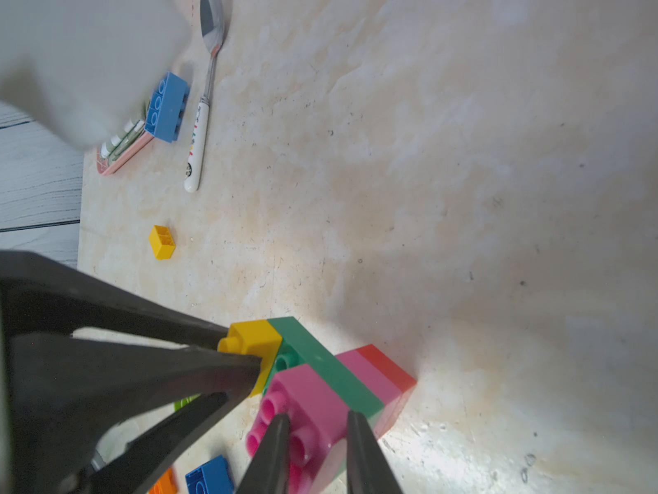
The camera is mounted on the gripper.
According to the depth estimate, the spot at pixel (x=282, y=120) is 22 centimetres from the camera.
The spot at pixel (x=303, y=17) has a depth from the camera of 22 centimetres.
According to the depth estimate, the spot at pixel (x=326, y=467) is 8 centimetres from the camera.
